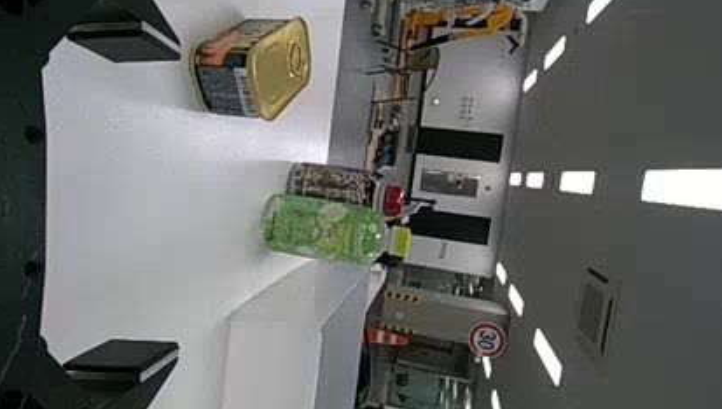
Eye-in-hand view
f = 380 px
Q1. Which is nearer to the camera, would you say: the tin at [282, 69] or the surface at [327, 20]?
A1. tin at [282, 69]

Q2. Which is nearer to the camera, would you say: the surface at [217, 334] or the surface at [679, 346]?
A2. surface at [217, 334]

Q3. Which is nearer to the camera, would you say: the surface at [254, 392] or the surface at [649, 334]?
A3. surface at [254, 392]

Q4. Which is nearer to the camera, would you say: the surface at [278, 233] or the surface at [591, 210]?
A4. surface at [278, 233]

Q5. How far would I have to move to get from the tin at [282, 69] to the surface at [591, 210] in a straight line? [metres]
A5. 4.856

